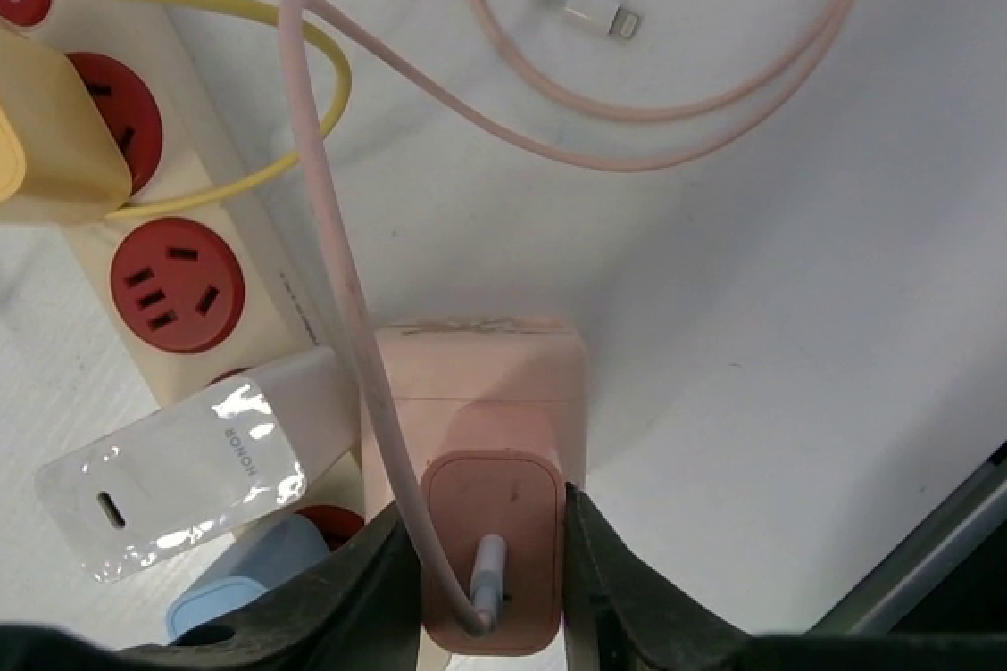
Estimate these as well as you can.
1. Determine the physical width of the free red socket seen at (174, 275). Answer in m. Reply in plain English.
The breadth of the free red socket seen at (174, 275) is about 0.036 meters.
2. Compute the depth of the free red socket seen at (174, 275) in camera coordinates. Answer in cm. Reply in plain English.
The free red socket seen at (174, 275) has a depth from the camera of 18.8 centimeters.
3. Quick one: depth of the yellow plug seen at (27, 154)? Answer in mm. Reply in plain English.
In this image, the depth of the yellow plug seen at (27, 154) is roughly 143 millimeters.
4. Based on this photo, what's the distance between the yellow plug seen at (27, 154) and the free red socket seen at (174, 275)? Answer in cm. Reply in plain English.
Between the yellow plug seen at (27, 154) and the free red socket seen at (174, 275), the distance is 4.9 centimeters.
